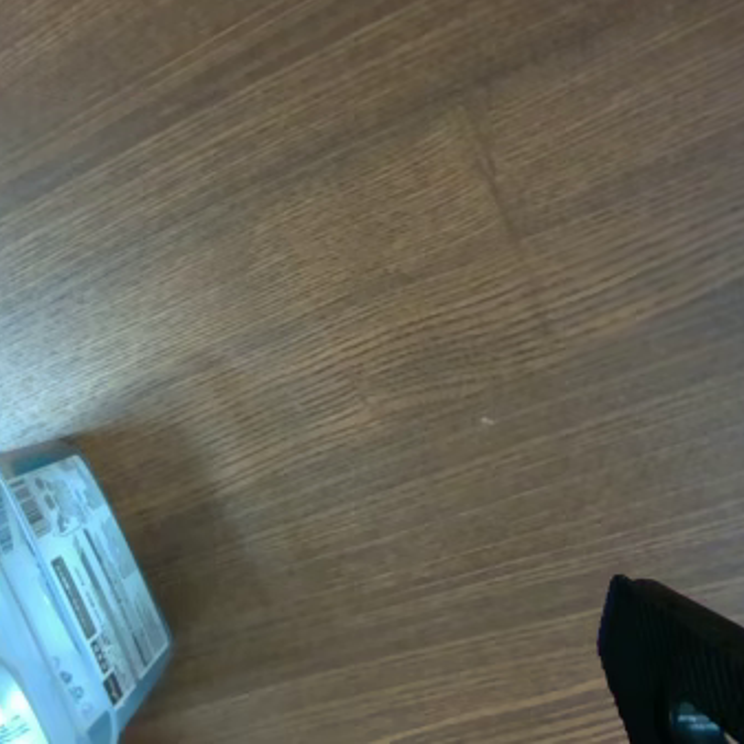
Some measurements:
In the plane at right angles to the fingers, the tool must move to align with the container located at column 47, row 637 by 3.1 inches left and 4.6 inches down.
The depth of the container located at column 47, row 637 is 9.4 inches.
